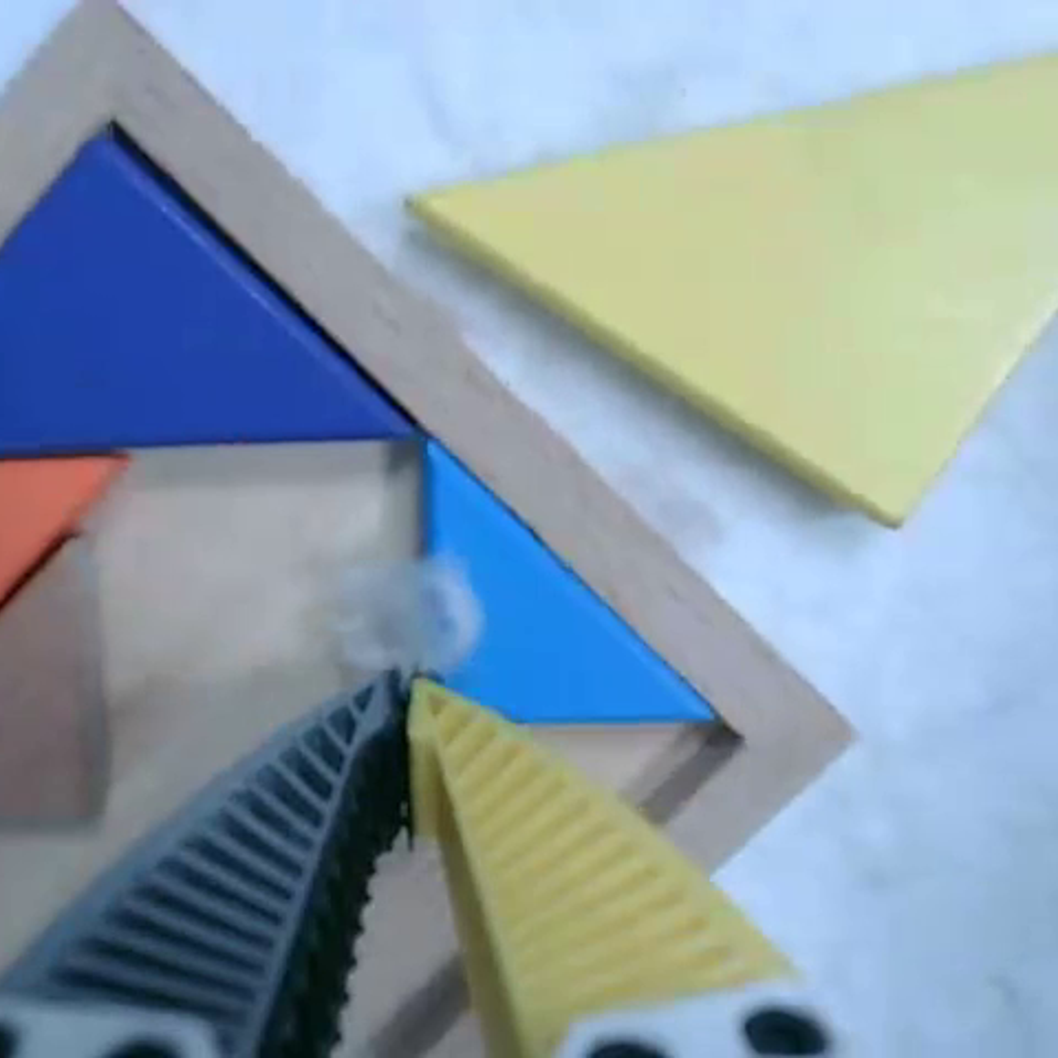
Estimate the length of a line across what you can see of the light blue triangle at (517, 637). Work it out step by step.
Physical size ≈ 1.9 cm
Endpoints: (464, 693), (576, 577)
Size in pixels = √((576 − 464)² + (693 − 577)²) = 161 px
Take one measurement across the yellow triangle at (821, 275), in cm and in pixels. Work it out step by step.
Physical size ≈ 4.7 cm
Endpoints: (786, 113), (874, 518)
Size in pixels = √((874 − 786)² + (518 − 113)²) = 414 px
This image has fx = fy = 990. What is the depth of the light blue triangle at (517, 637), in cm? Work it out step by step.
Depth = focal length × physical size / size in pixels = 990 × 1.9 / 161 = 11.7 cm
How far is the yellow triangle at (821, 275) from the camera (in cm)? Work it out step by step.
Depth = focal length × physical size / size in pixels = 990 × 4.7 / 414 = 11.2 cm
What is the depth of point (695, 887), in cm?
9.3
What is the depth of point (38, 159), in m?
0.11
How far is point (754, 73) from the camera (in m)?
0.12
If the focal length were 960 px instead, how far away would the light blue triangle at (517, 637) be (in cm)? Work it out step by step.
Depth = focal length × physical size / size in pixels = 960 × 1.9 / 161 = 11.3 cm
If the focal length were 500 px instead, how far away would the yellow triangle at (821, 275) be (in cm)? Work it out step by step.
Depth = focal length × physical size / size in pixels = 500 × 4.7 / 414 = 5.7 cm
